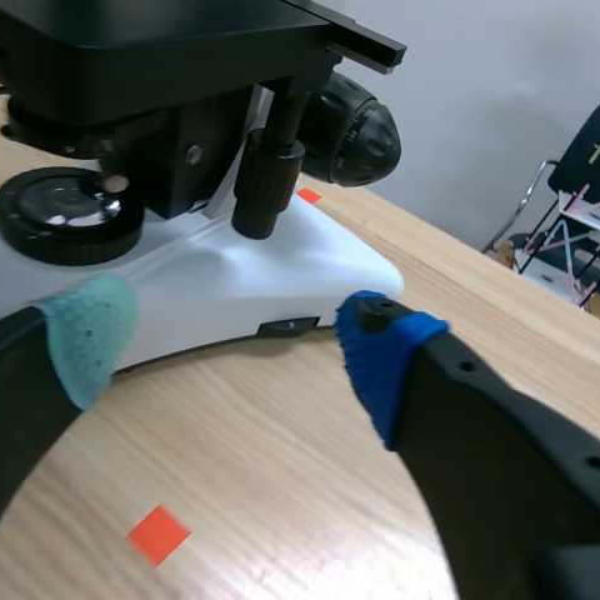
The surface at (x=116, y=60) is 183 mm above the work surface.
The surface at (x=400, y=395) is 143 mm above the work surface.
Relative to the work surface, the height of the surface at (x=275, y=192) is 116 mm.
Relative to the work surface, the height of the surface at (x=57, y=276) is 72 mm.
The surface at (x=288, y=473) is 0 mm above the work surface.
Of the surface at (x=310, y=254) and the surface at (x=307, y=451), the surface at (x=310, y=254) is higher.
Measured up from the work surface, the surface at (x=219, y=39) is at 186 mm.
